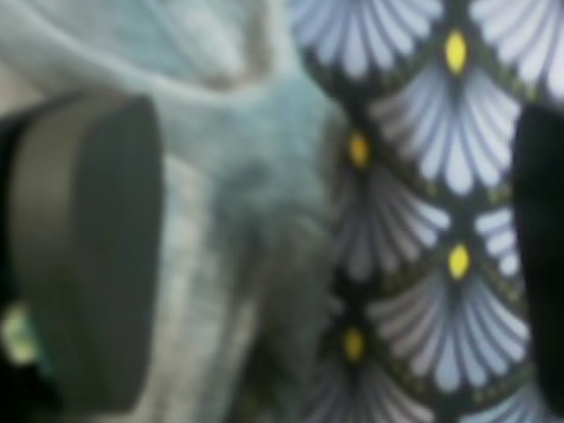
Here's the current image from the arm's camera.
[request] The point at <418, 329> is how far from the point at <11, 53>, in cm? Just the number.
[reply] 9.0
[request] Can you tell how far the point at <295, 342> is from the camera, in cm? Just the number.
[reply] 14.2
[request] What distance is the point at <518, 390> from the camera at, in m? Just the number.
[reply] 0.146
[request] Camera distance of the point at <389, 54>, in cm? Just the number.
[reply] 14.3
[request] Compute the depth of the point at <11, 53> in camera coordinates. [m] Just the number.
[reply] 0.131
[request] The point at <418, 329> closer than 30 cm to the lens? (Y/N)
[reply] Y
